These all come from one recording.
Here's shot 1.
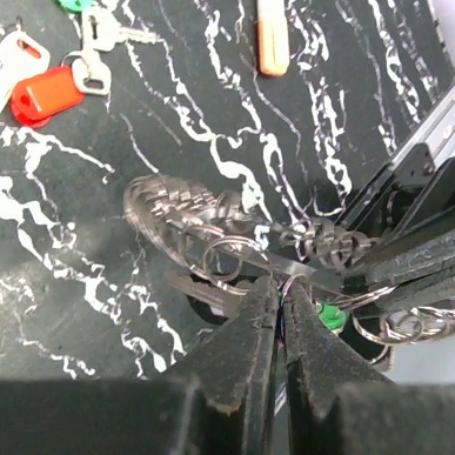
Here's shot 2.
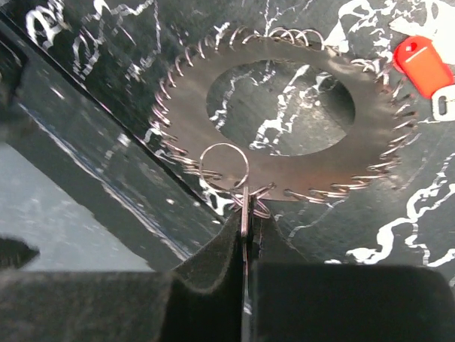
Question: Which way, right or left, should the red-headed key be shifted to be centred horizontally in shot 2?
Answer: Left

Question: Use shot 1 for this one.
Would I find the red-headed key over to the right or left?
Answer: Left

